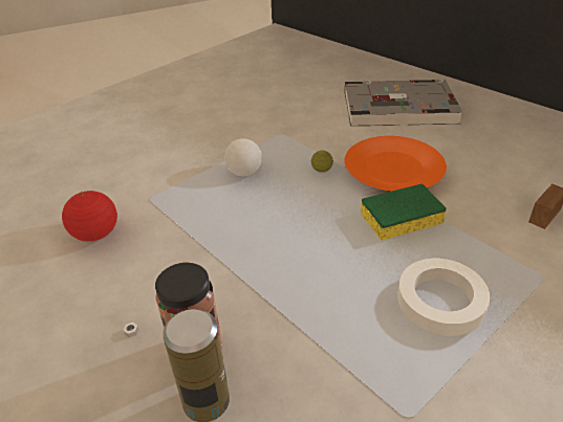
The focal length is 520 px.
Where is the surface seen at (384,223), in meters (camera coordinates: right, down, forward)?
(0.154, 0.019, 0.775)

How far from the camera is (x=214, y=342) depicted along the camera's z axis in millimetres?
508

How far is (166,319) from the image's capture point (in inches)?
22.55

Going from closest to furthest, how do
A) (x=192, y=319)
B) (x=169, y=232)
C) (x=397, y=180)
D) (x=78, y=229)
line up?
1. (x=192, y=319)
2. (x=78, y=229)
3. (x=169, y=232)
4. (x=397, y=180)

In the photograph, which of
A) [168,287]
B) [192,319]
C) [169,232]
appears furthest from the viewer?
[169,232]

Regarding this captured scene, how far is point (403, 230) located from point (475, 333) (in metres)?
0.20

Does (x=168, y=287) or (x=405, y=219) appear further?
(x=405, y=219)

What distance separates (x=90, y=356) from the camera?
0.65 m

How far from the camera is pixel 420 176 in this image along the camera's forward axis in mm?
910

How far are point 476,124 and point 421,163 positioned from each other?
206 mm

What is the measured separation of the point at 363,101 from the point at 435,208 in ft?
1.25

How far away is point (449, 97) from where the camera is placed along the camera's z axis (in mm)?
1091

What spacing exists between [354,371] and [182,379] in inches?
8.23

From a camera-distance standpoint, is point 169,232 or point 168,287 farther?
point 169,232

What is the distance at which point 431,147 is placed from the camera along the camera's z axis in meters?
0.96

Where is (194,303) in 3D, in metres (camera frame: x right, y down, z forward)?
(-0.093, 0.098, 0.557)

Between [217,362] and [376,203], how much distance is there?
393mm

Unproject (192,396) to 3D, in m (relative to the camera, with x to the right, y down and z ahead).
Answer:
(-0.092, 0.191, 0.540)

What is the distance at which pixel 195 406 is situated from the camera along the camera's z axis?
0.55 meters

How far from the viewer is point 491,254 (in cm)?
75.9

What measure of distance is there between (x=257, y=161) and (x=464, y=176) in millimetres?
369

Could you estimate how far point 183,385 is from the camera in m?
0.53
